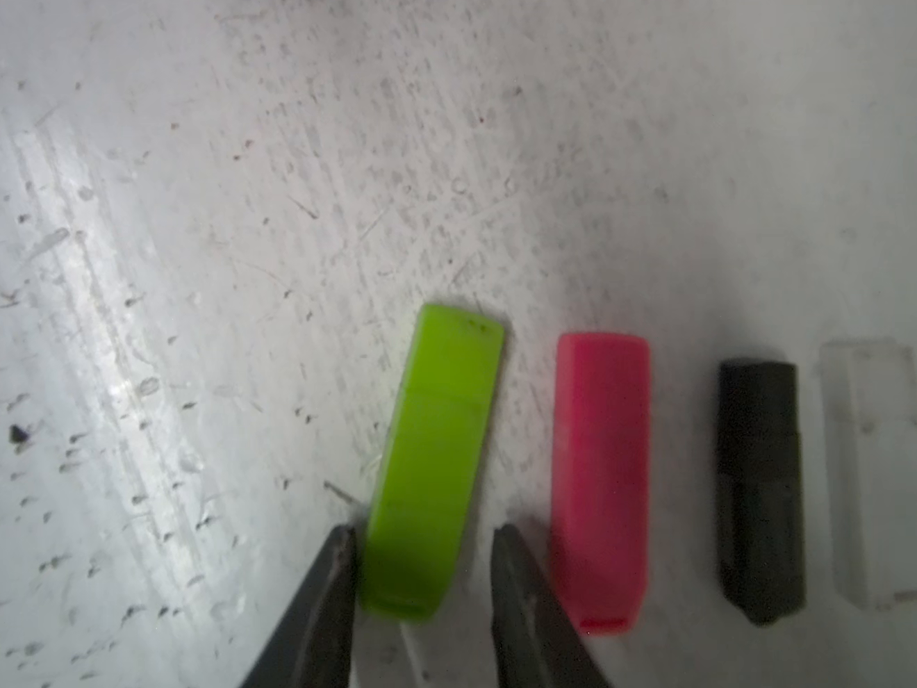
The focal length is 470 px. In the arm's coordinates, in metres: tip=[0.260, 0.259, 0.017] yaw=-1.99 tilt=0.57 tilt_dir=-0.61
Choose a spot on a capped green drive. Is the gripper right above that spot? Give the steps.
Capped green drive: at (437, 455)
Spot straight below the gripper: (426, 551)
Gap right in the image ≈ 0.001 m
Gap up in the image ≈ 0.019 m
Image right, in the arm's axes = (cos(yaw), sin(yaw)) = (cos(-1.99), sin(-1.99)) = (-0.407, -0.913)
Image up, in the arm's axes = (-sin(yaw), cos(yaw)) = (0.913, -0.407)
Move = gap right × image right + gap up × image up = 0.001 × (-0.407, -0.913) + 0.019 × (0.913, -0.407) = (0.017, -0.009) m
New position = tip + move = (0.260, 0.259) + (0.017, -0.009) = (0.277, 0.250) m
Distance to move = √(0.017² + (-0.009)²) = 0.019 m
Lined up (within 0.02 m)? 0.019 < 0.02, so yes
